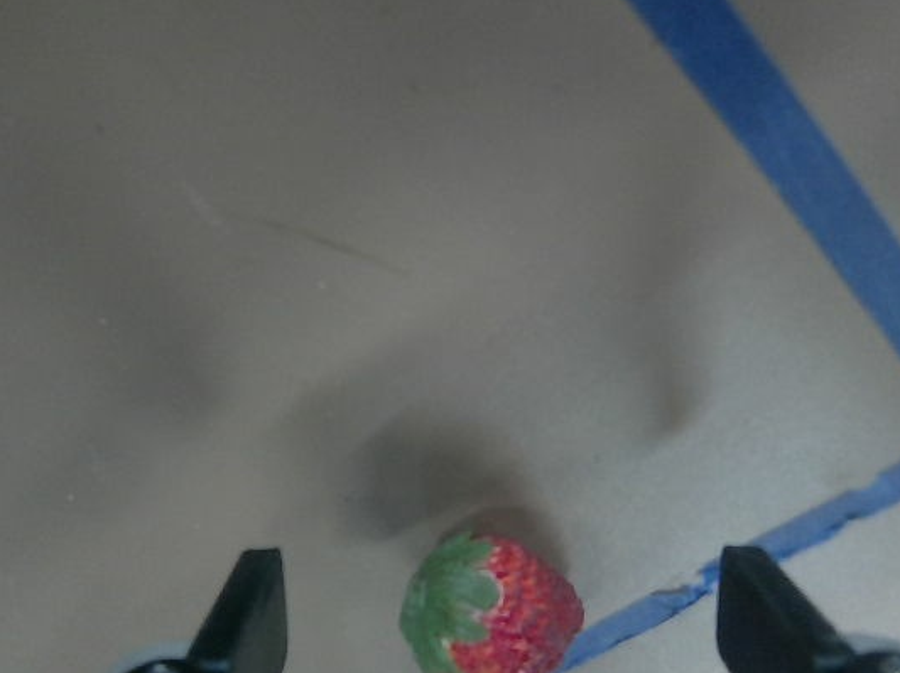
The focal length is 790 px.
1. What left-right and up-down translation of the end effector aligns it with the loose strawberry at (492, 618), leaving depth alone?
left by 0.2 centimeters and down by 0.3 centimeters
